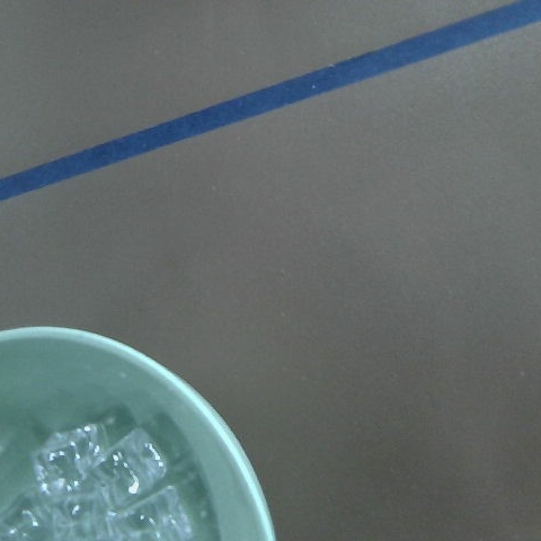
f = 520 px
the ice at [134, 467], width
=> From the image, the width of the ice at [134, 467] is estimated at 2.4 cm.
